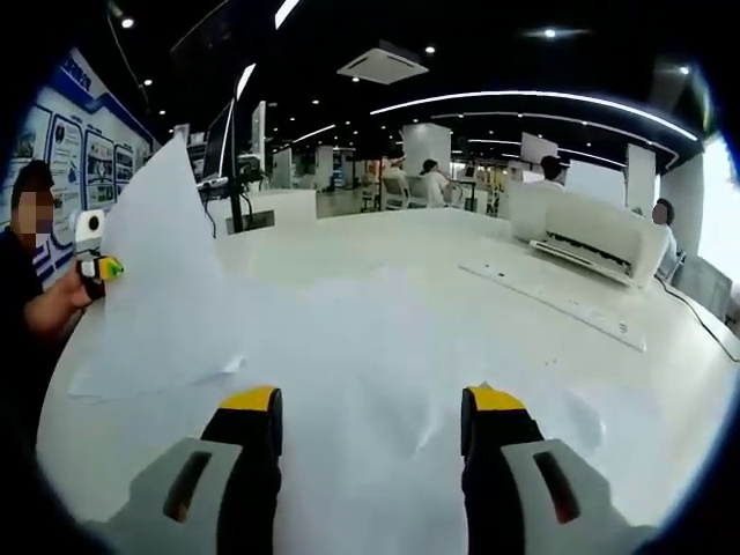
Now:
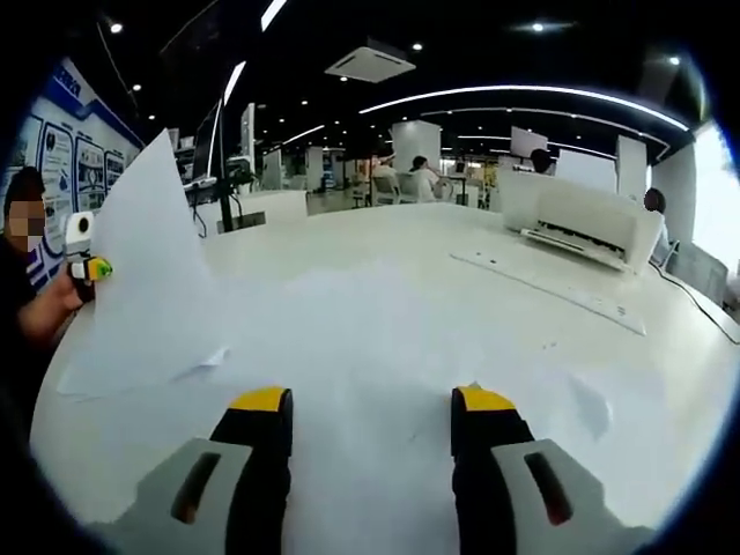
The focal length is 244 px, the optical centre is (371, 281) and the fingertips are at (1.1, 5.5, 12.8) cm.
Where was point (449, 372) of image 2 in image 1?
[453, 383]
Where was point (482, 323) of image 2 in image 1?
[490, 336]
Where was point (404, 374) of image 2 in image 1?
[413, 383]
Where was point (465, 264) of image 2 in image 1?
[473, 275]
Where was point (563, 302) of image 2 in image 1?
[567, 317]
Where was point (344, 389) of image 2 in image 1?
[353, 397]
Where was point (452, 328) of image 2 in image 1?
[461, 340]
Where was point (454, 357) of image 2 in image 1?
[459, 367]
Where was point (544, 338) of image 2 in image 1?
[546, 354]
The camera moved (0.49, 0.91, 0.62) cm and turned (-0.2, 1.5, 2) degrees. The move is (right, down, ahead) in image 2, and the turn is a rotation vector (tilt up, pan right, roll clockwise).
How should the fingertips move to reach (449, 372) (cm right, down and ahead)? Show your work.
In image 1: (453, 383)
Lens distortion: small
Corrected for the turn = (453, 383) rotated by (0.2, -1.5, -2) degrees = (449, 378)
Parallax in y = 378 - 372 = 6 px, too small to triangulate
Depth by eye: about 13.5 cm
Right of the camera: about 4.7 cm
Down from the camera: about 5.6 cm
Offset = (right, down, depth) - fingertips = (4.7, 5.6, 13.5) - (1.1, 5.5, 12.8) = (3.6, 0.1, 0.7) cm
Between the fingers? maybe
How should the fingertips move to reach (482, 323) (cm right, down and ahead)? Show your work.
In image 1: (490, 336)
Lens distortion: small
Corrected for the turn = (490, 336) rotated by (0.2, -1.5, -2) degrees = (484, 330)
Parallax in y = 330 - 323 = 7 px, too small to triangulate
Depth by eye: about 18.1 cm
Right of the camera: about 9.0 cm
Down from the camera: about 3.4 cm
Offset = (right, down, depth) - fingertips = (9.0, 3.4, 18.1) - (1.1, 5.5, 12.8) = (7.9, -2.1, 5.3) cm
Between the fingers? no
